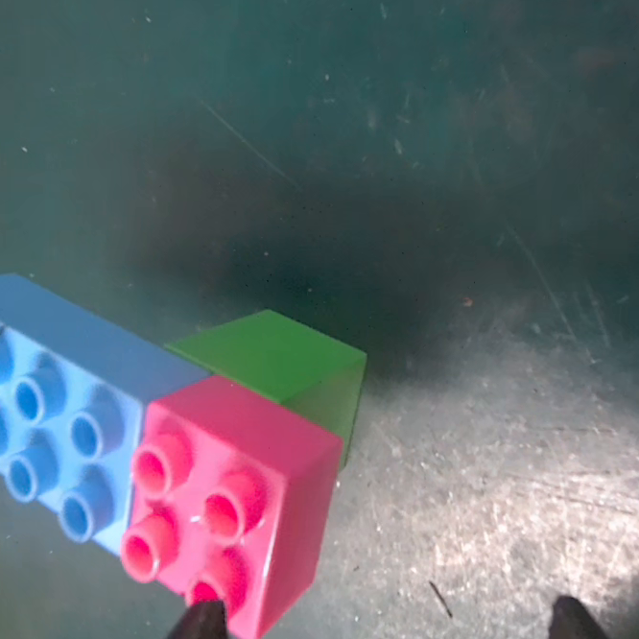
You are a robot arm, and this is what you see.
With the long blue brick at (x=41, y=390) as the goal, is the required motion of the pink cube at (x=233, y=469) to the left or to the right in the image? -> left
Is the pink cube at (x=233, y=469) narrow enough to go between the gripper's fingers at their full opening of 0.07 meters? -> Yes.
What 3D move in camera directions (left/right, up/down, forward/back) takes the green brick at (x=266, y=349) to the position of the long blue brick at (x=41, y=390)? (in meters) Count right and up and forward as positive. -> (-0.039, -0.004, -0.028)
Which direction on screen, down or up, brings the pink cube at (x=233, y=469) to the green brick at (x=266, y=349)? -> up
